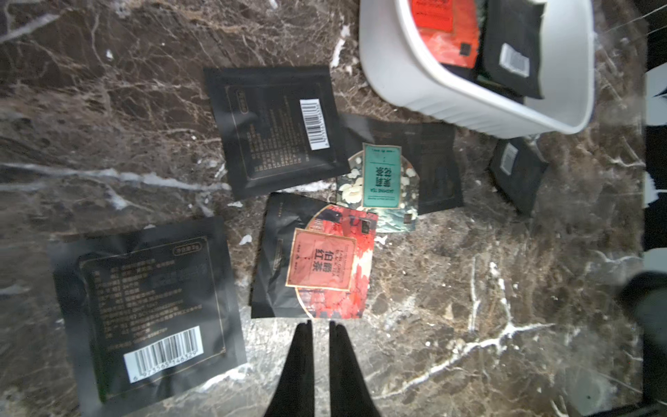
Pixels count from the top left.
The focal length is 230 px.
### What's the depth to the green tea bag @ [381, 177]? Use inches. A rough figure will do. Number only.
8

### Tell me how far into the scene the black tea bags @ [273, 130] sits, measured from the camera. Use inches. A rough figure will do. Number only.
6

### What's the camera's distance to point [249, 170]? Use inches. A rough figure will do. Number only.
6

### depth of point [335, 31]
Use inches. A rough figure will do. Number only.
7

